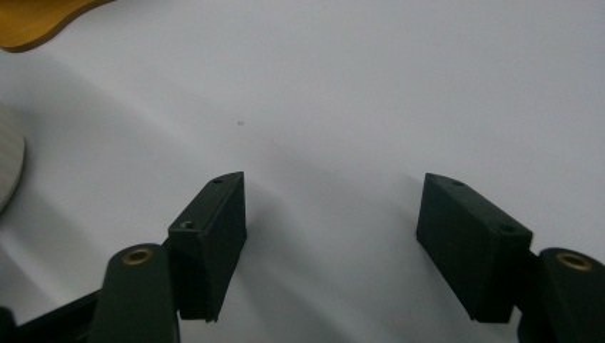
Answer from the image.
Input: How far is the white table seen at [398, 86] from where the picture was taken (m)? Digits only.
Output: 0.139
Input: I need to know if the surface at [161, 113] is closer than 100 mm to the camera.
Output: nope
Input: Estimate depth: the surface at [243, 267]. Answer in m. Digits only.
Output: 0.099
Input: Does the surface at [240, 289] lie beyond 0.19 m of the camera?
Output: nope
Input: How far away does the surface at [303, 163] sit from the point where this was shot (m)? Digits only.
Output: 0.119
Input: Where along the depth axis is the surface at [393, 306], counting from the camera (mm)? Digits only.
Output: 93
